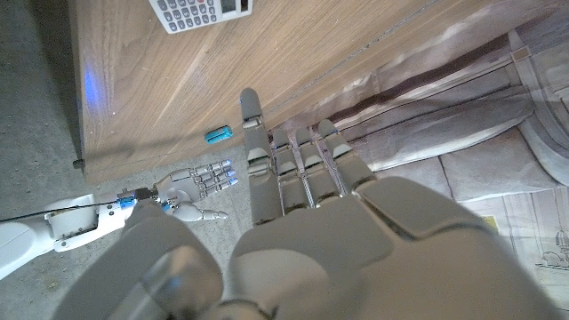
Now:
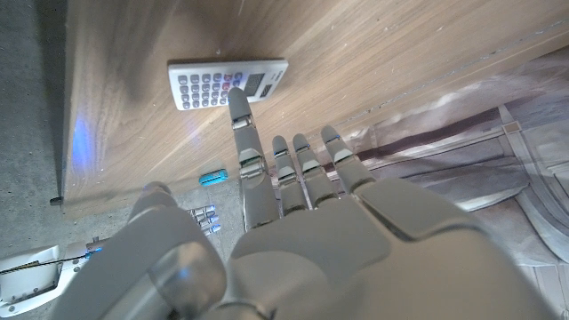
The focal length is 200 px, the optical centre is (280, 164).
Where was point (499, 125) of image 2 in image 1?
[507, 53]
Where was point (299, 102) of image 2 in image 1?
[290, 27]
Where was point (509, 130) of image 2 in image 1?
[518, 57]
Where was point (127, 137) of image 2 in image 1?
[131, 66]
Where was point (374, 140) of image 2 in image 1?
[377, 86]
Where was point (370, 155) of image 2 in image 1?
[372, 101]
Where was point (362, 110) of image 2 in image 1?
[359, 45]
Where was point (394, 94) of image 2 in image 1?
[391, 21]
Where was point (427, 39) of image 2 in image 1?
out of view
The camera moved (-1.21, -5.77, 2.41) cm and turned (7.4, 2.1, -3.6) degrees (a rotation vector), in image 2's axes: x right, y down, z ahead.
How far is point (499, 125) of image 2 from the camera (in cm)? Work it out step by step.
Same point in image 1: (507, 53)
Lens distortion: small, but non-square pixels can throw off triangulation
Depth by eye ≈ 52.3 cm
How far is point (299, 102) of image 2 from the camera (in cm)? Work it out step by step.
Same point in image 1: (290, 27)
Lens distortion: small, but non-square pixels can throw off triangulation
Depth by eye ≈ 26.7 cm
